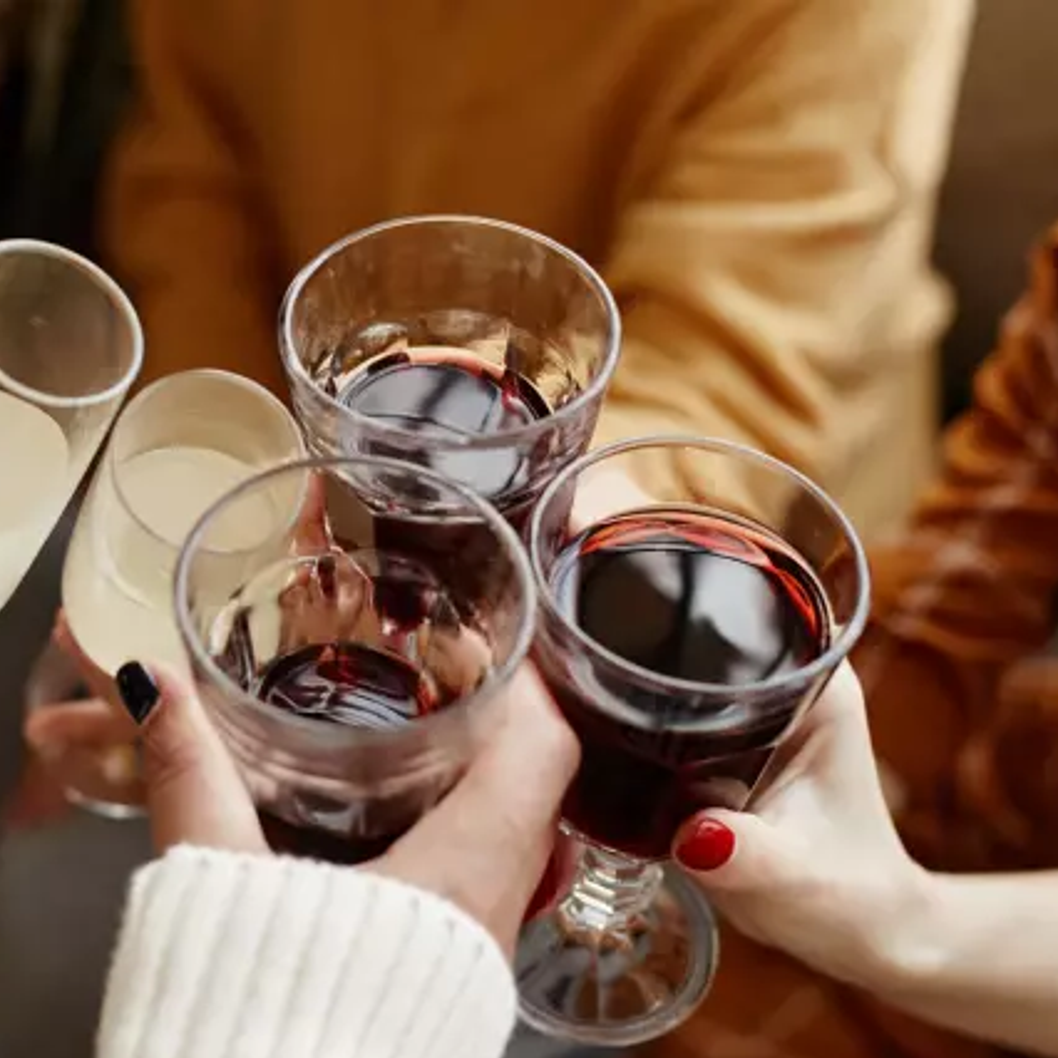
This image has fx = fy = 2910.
- ok so the surface at (927, 676) and the surface at (227, 969), which one is further away from the camera in this shot
= surface at (927, 676)
- I'm trying to tell which is farther from the camera, the red wine glass seen at (671, 701) or the surface at (438, 33).
= surface at (438, 33)
- Looking at this photo, what's the depth of the surface at (746, 718) in centimetres? A rough figure will do. Leave out the unit.
= 68
- Give an estimate of the distance between the red wine glass seen at (671, 701) and the surface at (227, 969). I need it in centimetres. A rough figure will do. Leave out the unit.
= 12
- how far away is the surface at (746, 718) from the surface at (438, 33)
I need it in centimetres. A rough figure will do. Leave out the unit.
= 37
